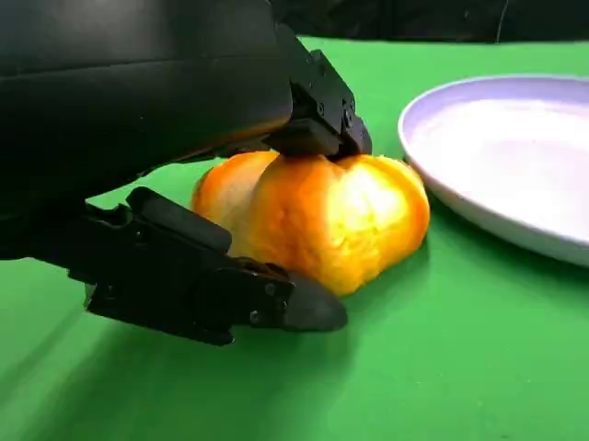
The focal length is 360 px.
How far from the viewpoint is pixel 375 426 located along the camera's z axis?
0.10 meters

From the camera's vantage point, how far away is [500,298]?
0.14 m

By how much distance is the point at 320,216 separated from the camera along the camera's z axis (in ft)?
0.38

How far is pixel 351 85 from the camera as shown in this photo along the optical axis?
34.6 centimetres

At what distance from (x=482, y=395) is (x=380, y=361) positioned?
0.03 metres

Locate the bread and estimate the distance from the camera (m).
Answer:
[322, 215], 0.117 m

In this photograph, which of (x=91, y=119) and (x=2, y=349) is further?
(x=2, y=349)

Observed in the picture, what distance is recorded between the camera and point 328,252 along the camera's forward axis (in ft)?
0.38

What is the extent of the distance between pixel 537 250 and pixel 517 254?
12 millimetres

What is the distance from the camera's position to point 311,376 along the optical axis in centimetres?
11.8

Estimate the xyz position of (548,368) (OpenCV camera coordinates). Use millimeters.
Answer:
(79, 47, 115)

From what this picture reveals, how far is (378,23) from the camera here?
0.83 metres

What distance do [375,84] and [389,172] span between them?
0.24m

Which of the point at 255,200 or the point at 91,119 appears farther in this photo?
the point at 255,200

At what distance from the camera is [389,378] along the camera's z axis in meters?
0.12

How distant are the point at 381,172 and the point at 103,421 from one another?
0.409ft

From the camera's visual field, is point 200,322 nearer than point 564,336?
Yes

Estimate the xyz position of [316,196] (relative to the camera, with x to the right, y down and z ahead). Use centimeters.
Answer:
(0.5, -0.8, 11.9)
